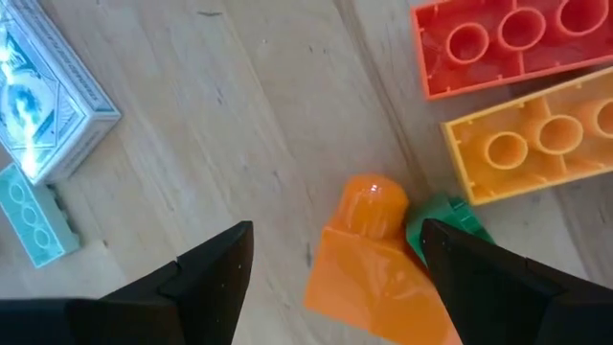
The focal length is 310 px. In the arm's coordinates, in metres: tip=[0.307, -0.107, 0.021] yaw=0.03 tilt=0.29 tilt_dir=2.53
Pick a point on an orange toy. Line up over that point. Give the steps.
Orange toy: pixel (373, 264)
Going straight down, the gripper lands at: (337, 229)
Gap right in the picture ~ 0.013 m
Gap up in the picture ~ -0.010 m
Picture right, in the arm's axes = (cos(yaw), sin(yaw)) = (cos(0.03), sin(0.03)) = (1.000, 0.030)
Picture up, in the arm's axes = (-sin(yaw), cos(yaw)) = (-0.030, 1.000)
Move = gap right * picture right + gap up * picture up = 0.013 * (1.000, 0.030) + (-0.010) * (-0.030, 1.000) = (0.013, -0.010) m
Target = tip + move = (0.307, -0.107) + (0.013, -0.010) = (0.320, -0.117) m
Length of the move = sqrt(0.013**2 + (-0.010)**2) = 0.016 m
Lined up before the move (within 0.02 m)? 0.016 < 0.02, so yes
